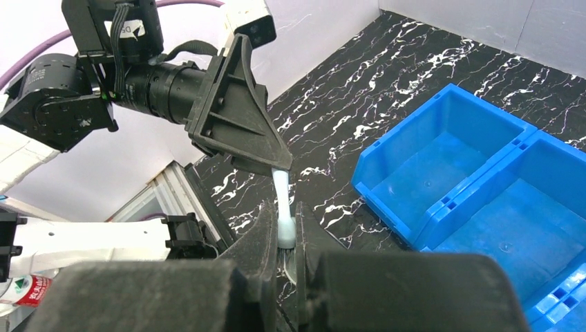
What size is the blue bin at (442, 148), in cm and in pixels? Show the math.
Real size ≈ 24.7 cm
Edge pixels: (378, 214), (487, 102)
Size in pixels = √((487 − 378)² + (214 − 102)²) = 156 px
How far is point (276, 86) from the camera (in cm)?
82.4
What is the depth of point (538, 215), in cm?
46.5
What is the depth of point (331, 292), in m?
0.03
